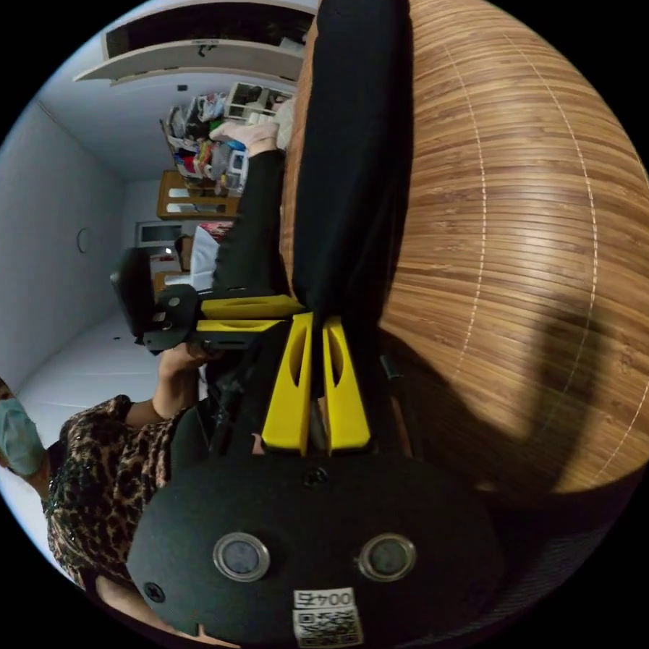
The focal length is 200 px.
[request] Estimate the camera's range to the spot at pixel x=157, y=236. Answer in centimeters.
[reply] I'd estimate 361.2 cm.
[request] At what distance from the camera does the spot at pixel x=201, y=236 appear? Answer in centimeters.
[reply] It's roughly 105.9 cm from the lens.
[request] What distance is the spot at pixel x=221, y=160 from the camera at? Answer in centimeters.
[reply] Roughly 167.5 cm from the viewpoint.
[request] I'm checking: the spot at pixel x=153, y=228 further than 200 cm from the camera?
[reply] Yep
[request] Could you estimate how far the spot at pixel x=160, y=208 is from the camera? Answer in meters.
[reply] It's about 3.073 m away.
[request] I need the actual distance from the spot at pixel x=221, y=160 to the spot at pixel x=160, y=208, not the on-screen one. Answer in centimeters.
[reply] I get 279.1 cm.
